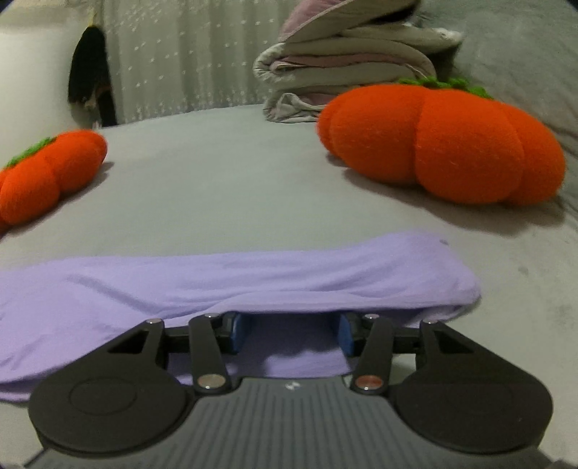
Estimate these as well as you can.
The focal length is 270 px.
Tell me how far into the scene the point at <212, 291> sits, measured from the camera. (in inches)
around 6.5 inches
Tell me how far into the scene the point at <82, 117> sits, measured from the camera. (in inches)
around 70.7 inches
Tell me how far into the scene the point at <275, 200> sits, measured from the camera. (in inches)
around 11.3 inches
